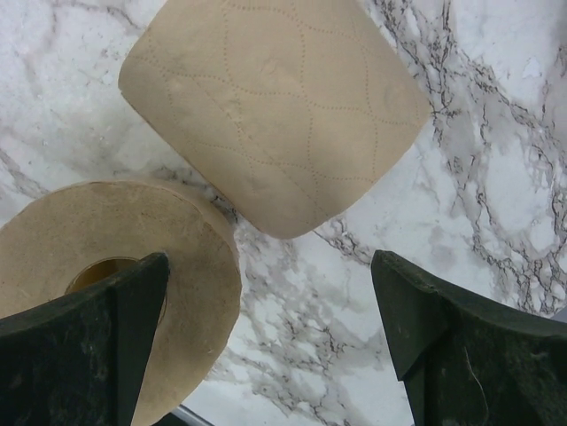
Is it untrue that the tan-brown paper roll at [85, 224] is not left of the tan roll at [286, 99]?
1) yes
2) no
Answer: 1) yes
Suppose you trimmed away the right half of the picture. Would most of the tan-brown paper roll at [85, 224] remain?
1) no
2) yes
Answer: 2) yes
